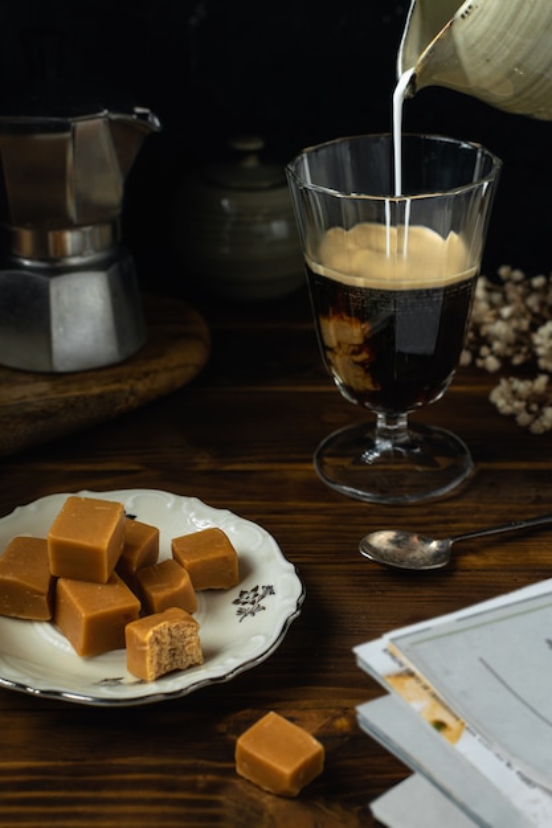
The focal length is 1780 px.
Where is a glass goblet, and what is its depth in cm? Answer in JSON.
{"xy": [392, 299], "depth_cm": 70.9}
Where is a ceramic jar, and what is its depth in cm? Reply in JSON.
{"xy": [238, 226], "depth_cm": 89.7}
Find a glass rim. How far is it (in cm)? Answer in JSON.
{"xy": [389, 138], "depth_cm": 76.0}
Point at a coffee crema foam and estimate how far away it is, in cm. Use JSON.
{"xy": [392, 257], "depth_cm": 71.0}
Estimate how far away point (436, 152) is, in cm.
76.1
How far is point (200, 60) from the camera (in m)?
0.923
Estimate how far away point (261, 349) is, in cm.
87.9
